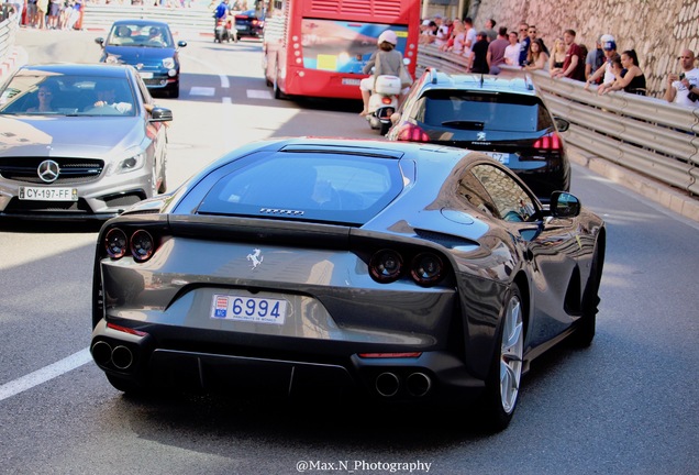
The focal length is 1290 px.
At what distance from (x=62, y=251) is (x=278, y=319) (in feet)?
19.0

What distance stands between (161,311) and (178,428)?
0.59m

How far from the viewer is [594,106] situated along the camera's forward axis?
2222 centimetres

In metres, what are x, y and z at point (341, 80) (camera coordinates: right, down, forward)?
(-0.18, -3.34, 27.47)

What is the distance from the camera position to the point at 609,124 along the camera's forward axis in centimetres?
2102

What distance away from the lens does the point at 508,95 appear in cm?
1223

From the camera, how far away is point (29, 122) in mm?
12211

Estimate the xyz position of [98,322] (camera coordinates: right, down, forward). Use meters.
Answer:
(-1.12, 0.38, 5.76)

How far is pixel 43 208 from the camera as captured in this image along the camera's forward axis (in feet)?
36.8

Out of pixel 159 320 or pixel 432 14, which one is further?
pixel 432 14

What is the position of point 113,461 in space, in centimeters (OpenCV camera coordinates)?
(-95, 90, 517)

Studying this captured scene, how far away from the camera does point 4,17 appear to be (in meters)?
38.1

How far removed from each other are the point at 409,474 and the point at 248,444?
0.73m

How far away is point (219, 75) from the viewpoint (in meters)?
37.6

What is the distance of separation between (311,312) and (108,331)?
0.95 meters

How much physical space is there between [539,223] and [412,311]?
1815 mm

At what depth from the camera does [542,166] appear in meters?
12.2

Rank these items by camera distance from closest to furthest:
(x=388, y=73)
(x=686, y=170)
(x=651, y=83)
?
(x=686, y=170)
(x=388, y=73)
(x=651, y=83)

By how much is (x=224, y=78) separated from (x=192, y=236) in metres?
31.3

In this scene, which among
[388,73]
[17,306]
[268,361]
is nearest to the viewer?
[268,361]

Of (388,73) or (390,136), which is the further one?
(388,73)

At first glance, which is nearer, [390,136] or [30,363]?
[30,363]

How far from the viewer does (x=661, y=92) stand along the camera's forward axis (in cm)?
2692
